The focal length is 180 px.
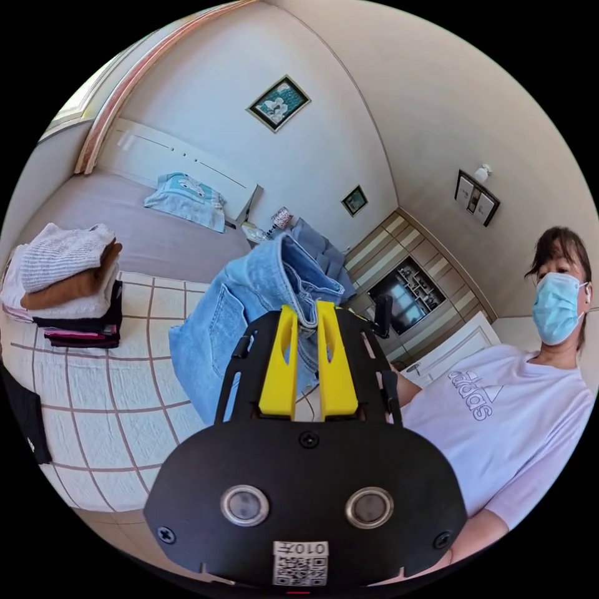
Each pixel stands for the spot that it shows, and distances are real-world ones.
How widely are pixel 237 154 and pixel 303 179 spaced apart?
1157mm

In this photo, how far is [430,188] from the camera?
2.348 metres

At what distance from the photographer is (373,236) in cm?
453.9

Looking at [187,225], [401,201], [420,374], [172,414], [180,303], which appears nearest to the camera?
[172,414]

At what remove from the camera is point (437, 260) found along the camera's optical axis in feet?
11.847

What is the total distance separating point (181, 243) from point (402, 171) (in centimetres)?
408.2

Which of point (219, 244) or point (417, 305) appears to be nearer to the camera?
point (219, 244)

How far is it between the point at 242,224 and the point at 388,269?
3.760 meters

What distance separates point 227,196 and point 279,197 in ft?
2.857

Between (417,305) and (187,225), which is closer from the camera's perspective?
(187,225)

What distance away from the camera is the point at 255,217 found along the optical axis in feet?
8.624

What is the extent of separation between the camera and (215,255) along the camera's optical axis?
1.487m

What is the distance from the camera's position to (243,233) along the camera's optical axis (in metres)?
2.235

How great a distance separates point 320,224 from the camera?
347.2 centimetres

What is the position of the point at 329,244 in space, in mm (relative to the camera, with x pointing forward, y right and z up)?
(3875, 661, 1405)

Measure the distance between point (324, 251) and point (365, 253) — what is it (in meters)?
1.633

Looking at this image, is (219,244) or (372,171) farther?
(372,171)

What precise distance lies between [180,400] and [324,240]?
363.2 centimetres

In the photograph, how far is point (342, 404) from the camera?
0.208 feet

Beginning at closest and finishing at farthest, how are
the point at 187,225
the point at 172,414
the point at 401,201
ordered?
the point at 172,414
the point at 187,225
the point at 401,201

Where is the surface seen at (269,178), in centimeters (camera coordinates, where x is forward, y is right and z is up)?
(217.2, -46.3, 187.8)

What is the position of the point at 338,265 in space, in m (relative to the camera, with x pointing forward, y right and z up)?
(4.292, 0.943, 1.016)

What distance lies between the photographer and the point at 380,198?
356.3 cm
